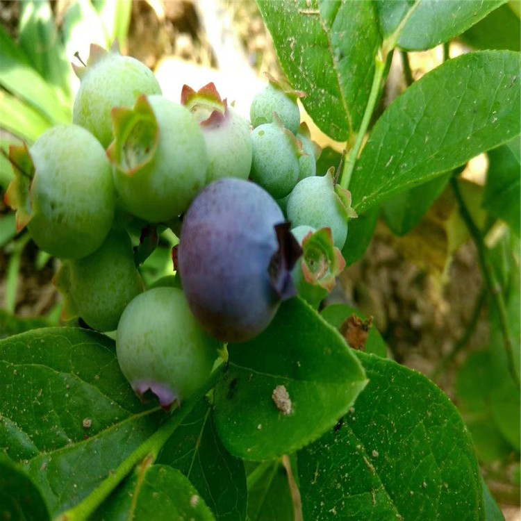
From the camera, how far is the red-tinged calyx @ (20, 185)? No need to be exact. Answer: Around 3 inches.
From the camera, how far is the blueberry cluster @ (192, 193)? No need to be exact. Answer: Around 3 inches.
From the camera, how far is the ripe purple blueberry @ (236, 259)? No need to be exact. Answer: Around 3 inches.
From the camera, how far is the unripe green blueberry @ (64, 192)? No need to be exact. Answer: Around 3 inches.
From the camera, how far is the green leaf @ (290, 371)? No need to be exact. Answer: Around 3 inches.
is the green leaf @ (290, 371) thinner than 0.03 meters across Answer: yes
